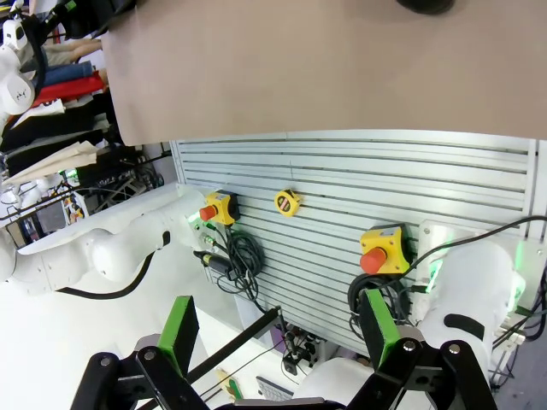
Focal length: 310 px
Now determine: the spot at pixel (435, 120) or the spot at pixel (400, 312), which is farther from the camera? Answer in a sentence. -> Looking at the spot at pixel (435, 120) and the spot at pixel (400, 312), the one further back is the spot at pixel (400, 312).
Now determine: the spot at pixel (277, 55) or the spot at pixel (403, 287), which is farther from the camera? Answer in a sentence. -> Looking at the spot at pixel (277, 55) and the spot at pixel (403, 287), the one further back is the spot at pixel (403, 287).
Now determine: the spot at pixel (52, 383) or the slatted panel at (342, 189), which is farther from the camera? Answer in a sentence. -> Looking at the spot at pixel (52, 383) and the slatted panel at (342, 189), the one further back is the spot at pixel (52, 383).
Now determine: the spot at pixel (350, 144) or the spot at pixel (125, 350), which is farther from the camera? Answer in a sentence. -> Looking at the spot at pixel (350, 144) and the spot at pixel (125, 350), the one further back is the spot at pixel (125, 350).
what is distance between the slatted panel at (342, 189) and the spot at pixel (277, 55)
Answer in a sentence. -> The spot at pixel (277, 55) lies at a distance from the slatted panel at (342, 189) of about 300 mm.
